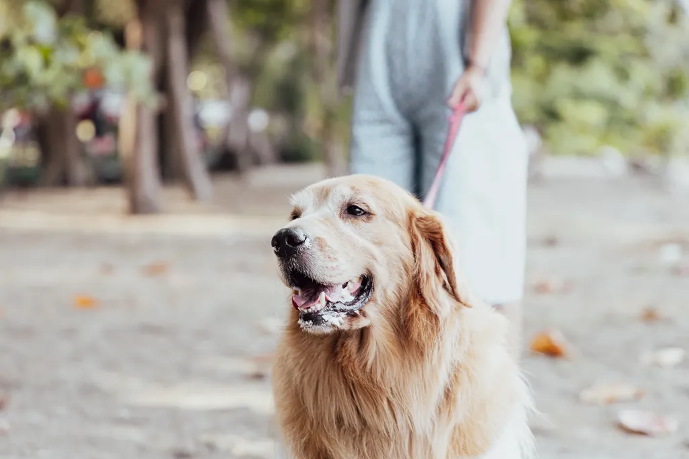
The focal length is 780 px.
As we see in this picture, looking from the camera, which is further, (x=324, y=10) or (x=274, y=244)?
(x=324, y=10)

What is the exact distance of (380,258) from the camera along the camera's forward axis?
239cm

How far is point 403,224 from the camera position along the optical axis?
7.98ft

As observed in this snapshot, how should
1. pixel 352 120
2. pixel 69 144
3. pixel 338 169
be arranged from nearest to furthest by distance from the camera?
pixel 352 120, pixel 338 169, pixel 69 144

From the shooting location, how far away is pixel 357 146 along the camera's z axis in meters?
3.00

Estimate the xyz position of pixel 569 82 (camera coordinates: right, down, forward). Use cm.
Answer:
(356, -232, 1241)

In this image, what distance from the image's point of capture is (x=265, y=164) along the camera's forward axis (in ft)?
70.8

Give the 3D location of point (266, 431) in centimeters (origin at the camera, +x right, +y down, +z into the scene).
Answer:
(-37, 96, 372)

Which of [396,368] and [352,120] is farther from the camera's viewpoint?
[352,120]

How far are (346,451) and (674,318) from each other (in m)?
4.04

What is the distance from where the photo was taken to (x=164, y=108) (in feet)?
49.2

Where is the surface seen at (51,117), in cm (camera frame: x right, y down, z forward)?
(-597, -228, 1597)

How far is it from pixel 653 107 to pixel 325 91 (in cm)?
557

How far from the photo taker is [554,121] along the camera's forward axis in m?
13.0

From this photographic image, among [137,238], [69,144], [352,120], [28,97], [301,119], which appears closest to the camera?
[352,120]

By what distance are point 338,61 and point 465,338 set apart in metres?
1.53

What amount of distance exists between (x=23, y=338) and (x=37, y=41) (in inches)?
82.9

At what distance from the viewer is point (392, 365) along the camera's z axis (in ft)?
7.81

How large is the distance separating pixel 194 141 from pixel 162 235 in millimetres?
4052

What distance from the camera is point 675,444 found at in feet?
11.2

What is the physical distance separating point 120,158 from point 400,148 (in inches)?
670

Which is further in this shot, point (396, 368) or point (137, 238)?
point (137, 238)

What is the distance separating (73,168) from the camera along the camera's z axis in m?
16.2
